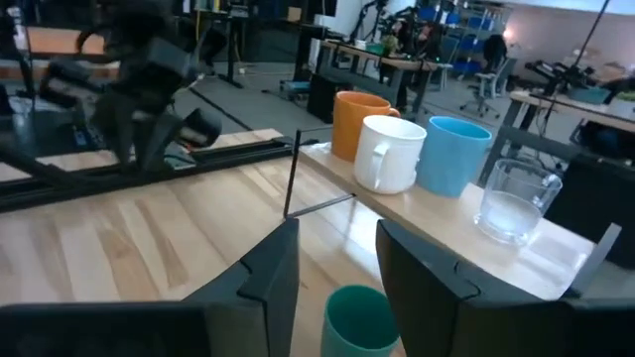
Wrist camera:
(1) Let me know the depth of the green cup at pixel (360, 333).
a: 51.9 cm
b: 72.9 cm
c: 37.0 cm
Solution: c: 37.0 cm
(2) Does a 10 cm opening suffice to grasp the white mug at pixel (393, 137) across its width?
a: No
b: Yes
Solution: b: Yes
